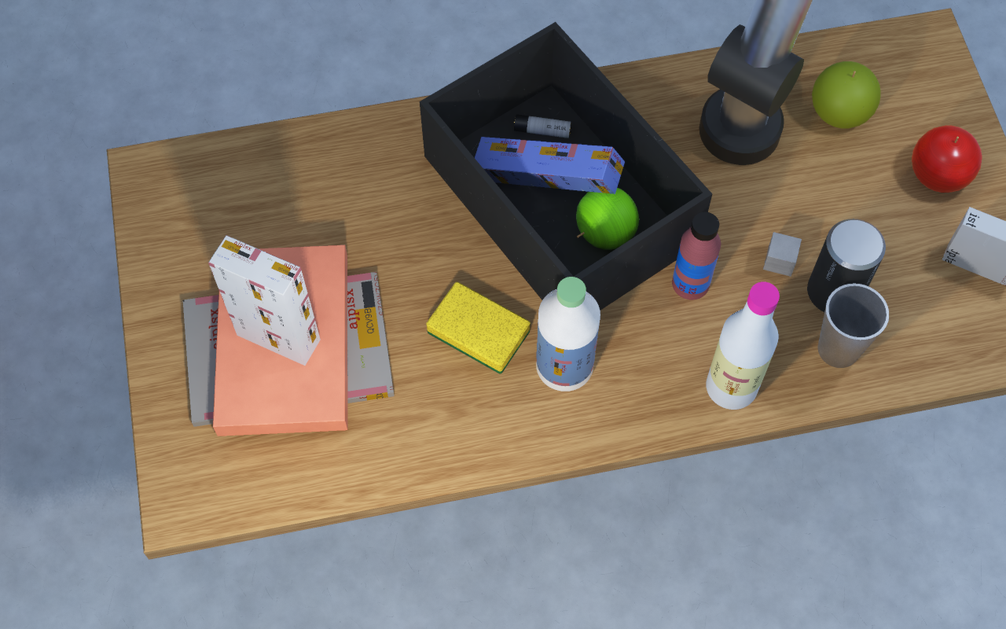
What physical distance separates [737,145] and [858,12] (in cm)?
119.7

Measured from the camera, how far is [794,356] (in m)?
1.661

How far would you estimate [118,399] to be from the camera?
8.007ft

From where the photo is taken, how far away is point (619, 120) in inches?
67.20

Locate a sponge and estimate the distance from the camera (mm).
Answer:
(478, 327), 1650 mm

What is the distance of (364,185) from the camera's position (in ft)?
5.791

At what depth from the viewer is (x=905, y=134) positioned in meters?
1.796

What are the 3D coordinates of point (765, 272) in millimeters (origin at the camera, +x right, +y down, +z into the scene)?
(316, -51, 1710)

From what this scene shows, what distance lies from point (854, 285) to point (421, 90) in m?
1.320

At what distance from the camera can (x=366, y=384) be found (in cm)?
163.2

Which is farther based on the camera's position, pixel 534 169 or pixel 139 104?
pixel 139 104

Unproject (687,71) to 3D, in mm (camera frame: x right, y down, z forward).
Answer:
(239, -314, 1840)

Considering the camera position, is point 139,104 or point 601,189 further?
point 139,104

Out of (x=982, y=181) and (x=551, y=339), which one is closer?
(x=551, y=339)

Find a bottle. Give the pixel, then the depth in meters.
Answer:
(697, 257), 1.603 meters

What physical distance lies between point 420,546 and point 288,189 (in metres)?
0.787

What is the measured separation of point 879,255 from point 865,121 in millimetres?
259

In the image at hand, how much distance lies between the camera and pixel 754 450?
239.8 centimetres

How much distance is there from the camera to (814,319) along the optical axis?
1682mm
